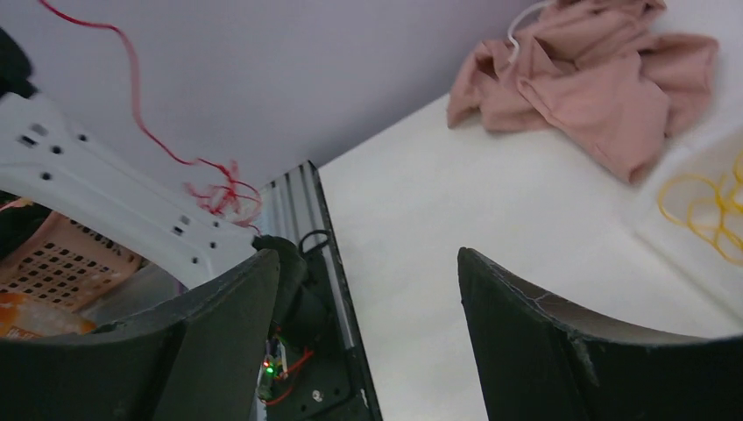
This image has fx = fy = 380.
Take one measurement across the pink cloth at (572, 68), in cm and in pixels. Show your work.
True size ~ 28.8 cm
Endpoints: (483, 41), (705, 109)
Size in the image = sqrt((705 - 483)**2 + (109 - 41)**2) = 232 px
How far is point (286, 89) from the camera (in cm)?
58.2
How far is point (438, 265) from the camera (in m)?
0.426
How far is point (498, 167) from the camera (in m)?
0.468
